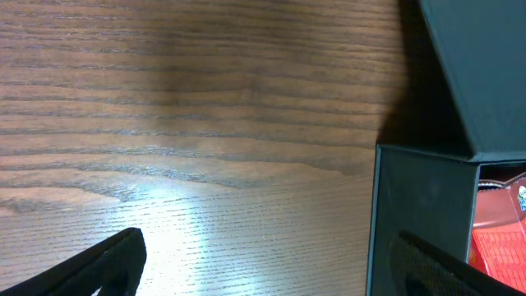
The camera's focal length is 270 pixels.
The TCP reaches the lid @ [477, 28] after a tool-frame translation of 13 cm to the right, 7 cm up and 11 cm forward.
